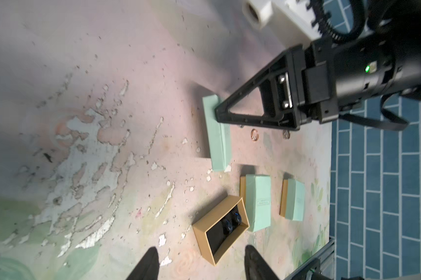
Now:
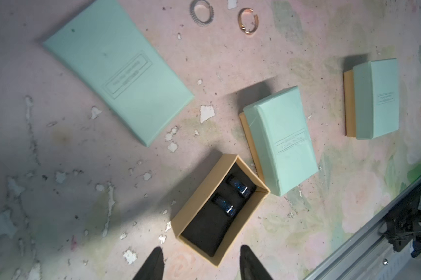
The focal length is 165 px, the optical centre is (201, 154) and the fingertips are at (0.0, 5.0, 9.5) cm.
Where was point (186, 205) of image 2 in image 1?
[204, 218]
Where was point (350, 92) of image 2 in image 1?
[285, 191]
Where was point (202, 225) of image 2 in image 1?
[212, 233]
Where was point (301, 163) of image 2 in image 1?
[265, 216]
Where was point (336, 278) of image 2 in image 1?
out of view
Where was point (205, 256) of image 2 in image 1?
[210, 255]
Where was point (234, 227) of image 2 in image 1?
[226, 243]
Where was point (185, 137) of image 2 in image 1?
[215, 176]
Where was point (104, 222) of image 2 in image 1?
[160, 207]
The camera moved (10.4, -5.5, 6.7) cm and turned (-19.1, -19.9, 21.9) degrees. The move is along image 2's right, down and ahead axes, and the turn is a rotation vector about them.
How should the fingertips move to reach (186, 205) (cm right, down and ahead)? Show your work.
Same point in image 1: (204, 218)
Lens distortion: small
Without the rotation = (204, 218) rotated by (19.1, 19.9, -21.9) degrees = (275, 147)
Shift in x = 275 - 186 = 89 px
Pixels from centre = 275 - 201 = 74 px
Depth = (focal length × move right - pixels from centre × move ahead) / shift = (165 × 10.4 - 74 × 6.7) / 89 = (1716 - 495.8) / 89 = 1220.2 / 89 = 13.7 cm
Right of the camera ≈ -1.2 cm
Down from the camera ≈ 4.0 cm
Offset = (right, down, depth) - fingertips = (-1.2, 4.0, 13.7) - (0.0, 5.0, 9.5) = (-1.2, -1.0, 4.2) cm
Would closing now pinch that exact spot? no
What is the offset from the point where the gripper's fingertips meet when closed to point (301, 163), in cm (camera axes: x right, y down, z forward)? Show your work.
Same point in image 1: (265, 216)
Lens distortion: small
Without the rotation = (265, 216) rotated by (19.1, 19.9, -21.9) degrees = (351, 121)
Shift in x = 351 - 301 = 50 px
Pixels from centre = 351 - 201 = 150 px
Depth = (focal length × move right - pixels from centre × move ahead) / shift = (165 × 10.4 - 150 × 6.7) / 50 = (1716 - 1005) / 50 = 711 / 50 = 14.2 cm
Right of the camera = (x - centre x) × depth / focal length = (301 - 201) × 14.2 / 165 = 8.6 cm
Down from the camera = (y - centre y) × depth / focal length = (163 - 154) × 14.2 / 165 = 0.8 cm
Offset = (right, down, depth) - fingertips = (8.6, 0.8, 14.2) - (0.0, 5.0, 9.5) = (8.6, -4.2, 4.7) cm
Would closing now pinch that exact spot? no
